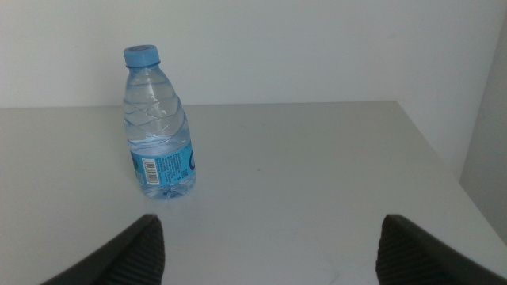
Q: Is the arm more likely to bump nearby things while moving the cap at (141, 55) than while moving the bottle at (157, 131)?
Options: yes | no
A: no
Q: If someone claimed the bottle at (157, 131) is larger than the cap at (141, 55), would they be in error?
Options: yes | no
A: no
